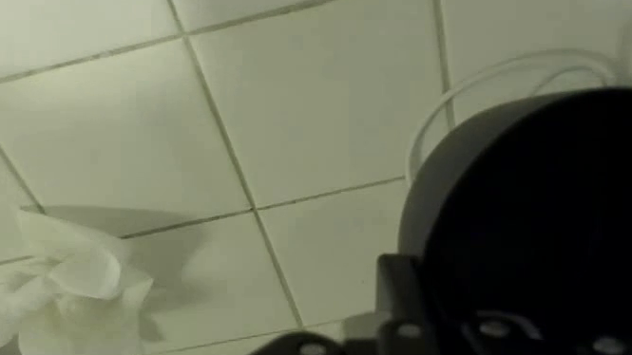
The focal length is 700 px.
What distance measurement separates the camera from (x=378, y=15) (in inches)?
12.41

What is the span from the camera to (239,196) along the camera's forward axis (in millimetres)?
379

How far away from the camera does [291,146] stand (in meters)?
0.359

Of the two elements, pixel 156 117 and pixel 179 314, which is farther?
pixel 179 314

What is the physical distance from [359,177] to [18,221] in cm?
18.8

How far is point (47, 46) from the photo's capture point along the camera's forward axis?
1.026 ft

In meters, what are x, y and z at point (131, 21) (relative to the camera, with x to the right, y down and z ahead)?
(-0.081, -0.069, 0.308)

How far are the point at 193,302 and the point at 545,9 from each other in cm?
26.4

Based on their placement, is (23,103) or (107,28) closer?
(107,28)

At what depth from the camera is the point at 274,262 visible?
41.8cm

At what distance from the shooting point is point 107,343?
398 mm

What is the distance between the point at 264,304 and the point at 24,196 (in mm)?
161

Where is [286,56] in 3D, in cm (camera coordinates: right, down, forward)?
(-1.4, -5.6, 32.5)

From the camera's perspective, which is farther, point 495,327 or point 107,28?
point 107,28

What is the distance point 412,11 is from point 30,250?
248mm

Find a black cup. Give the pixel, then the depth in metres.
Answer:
(583, 220), 0.208 metres

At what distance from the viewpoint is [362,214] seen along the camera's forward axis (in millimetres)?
397

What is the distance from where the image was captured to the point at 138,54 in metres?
0.319
